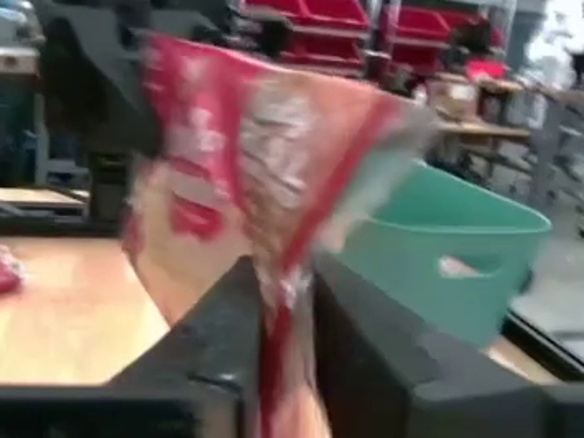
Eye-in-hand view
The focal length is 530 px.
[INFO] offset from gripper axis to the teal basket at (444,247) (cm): 15 right / 13 down
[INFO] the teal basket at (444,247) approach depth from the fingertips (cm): 27
